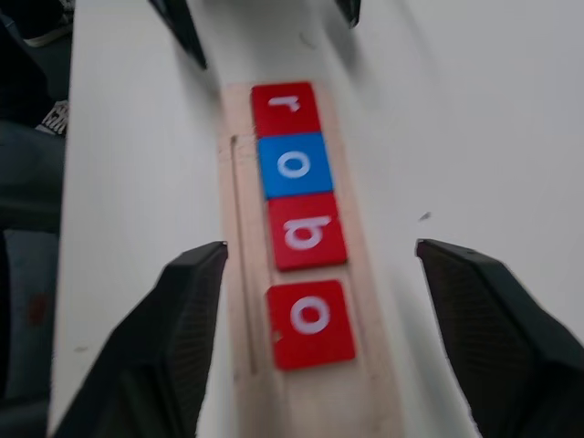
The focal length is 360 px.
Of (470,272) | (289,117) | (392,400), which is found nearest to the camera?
(470,272)

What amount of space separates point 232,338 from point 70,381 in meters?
0.07

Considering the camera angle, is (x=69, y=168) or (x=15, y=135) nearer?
(x=69, y=168)

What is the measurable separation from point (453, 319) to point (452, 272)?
11 mm

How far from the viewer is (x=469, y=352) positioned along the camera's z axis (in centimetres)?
7.7

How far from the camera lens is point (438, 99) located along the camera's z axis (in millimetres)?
191

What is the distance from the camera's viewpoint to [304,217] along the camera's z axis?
15.4 centimetres

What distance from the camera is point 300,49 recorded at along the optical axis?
19.9 centimetres

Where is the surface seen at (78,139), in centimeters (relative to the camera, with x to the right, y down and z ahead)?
(-10.4, -4.0, 17.8)

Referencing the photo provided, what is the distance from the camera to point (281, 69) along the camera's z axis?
7.64 inches

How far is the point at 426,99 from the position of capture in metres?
0.19

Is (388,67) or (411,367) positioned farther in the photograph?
(388,67)

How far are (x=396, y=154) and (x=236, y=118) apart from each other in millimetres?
81

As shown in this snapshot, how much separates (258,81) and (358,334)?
0.14 meters

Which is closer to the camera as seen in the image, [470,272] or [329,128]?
[470,272]

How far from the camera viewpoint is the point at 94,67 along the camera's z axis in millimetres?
195

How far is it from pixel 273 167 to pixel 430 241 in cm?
7.9

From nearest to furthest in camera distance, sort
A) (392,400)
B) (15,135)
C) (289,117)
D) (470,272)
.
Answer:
(470,272) → (392,400) → (289,117) → (15,135)

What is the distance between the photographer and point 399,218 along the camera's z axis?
168mm

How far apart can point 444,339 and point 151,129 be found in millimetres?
160

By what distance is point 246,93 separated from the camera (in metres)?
0.18

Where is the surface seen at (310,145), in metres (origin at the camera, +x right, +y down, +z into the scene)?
(0.011, -0.034, 0.166)

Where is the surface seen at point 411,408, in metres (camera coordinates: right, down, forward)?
(0.049, 0.075, 0.141)
